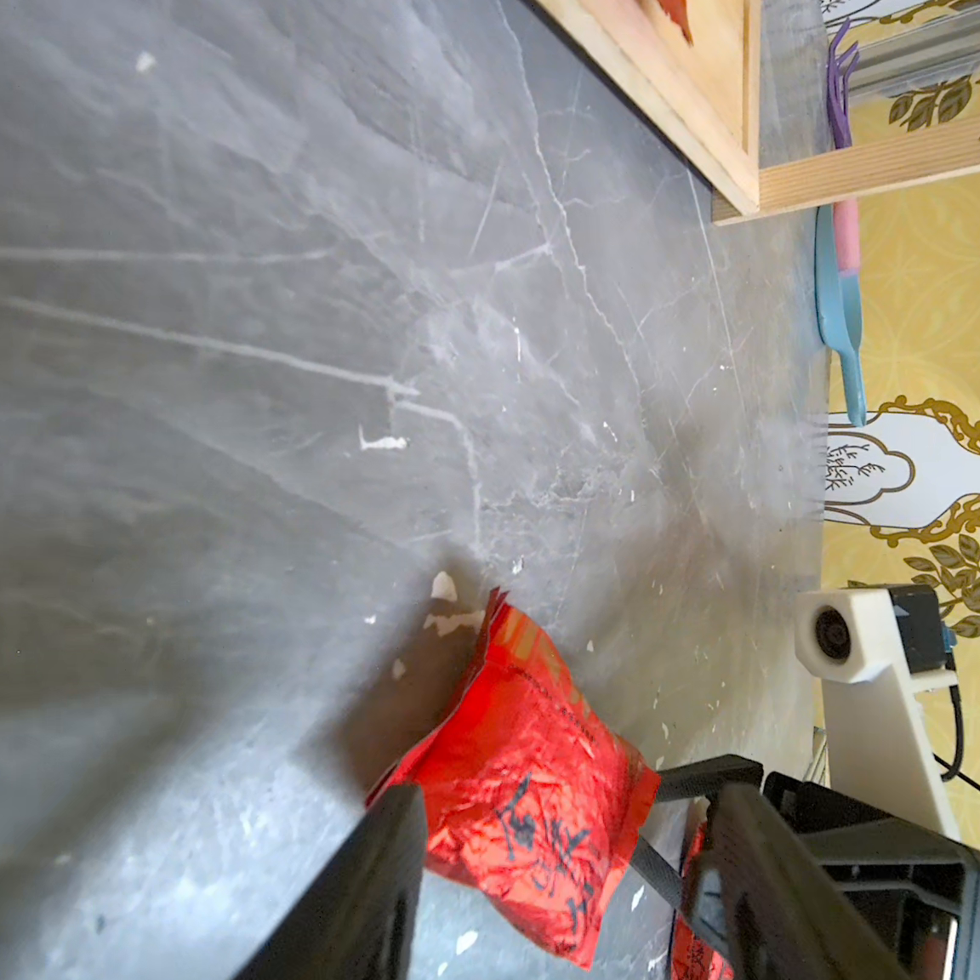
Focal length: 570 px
How long is a straight line from the fingertips to the crumpled red foil packet seen at (528,796) in centimeters? No need to be exact. Say it as you would aloud. Answer: five centimetres
